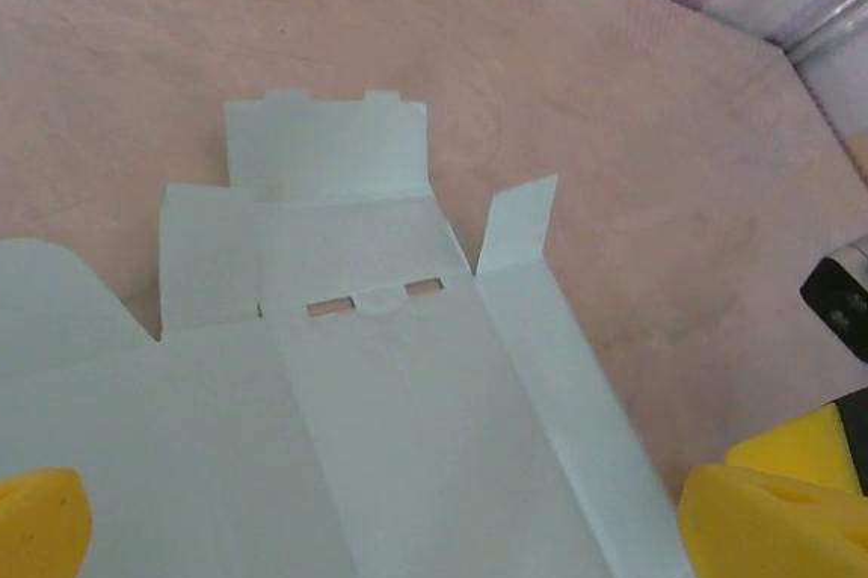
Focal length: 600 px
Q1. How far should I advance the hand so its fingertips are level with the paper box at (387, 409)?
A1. 10.5 cm.

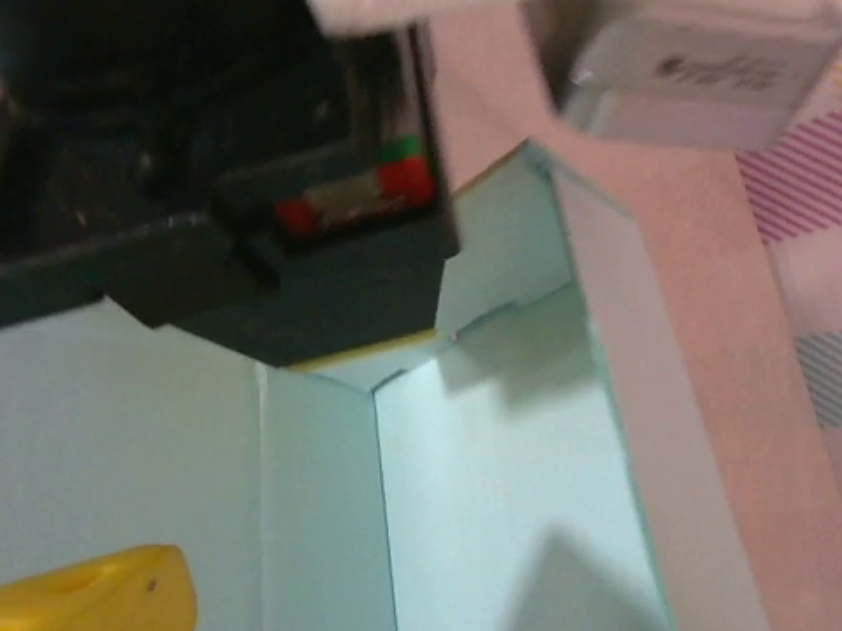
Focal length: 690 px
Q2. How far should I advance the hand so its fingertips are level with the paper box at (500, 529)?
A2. 8.1 cm.

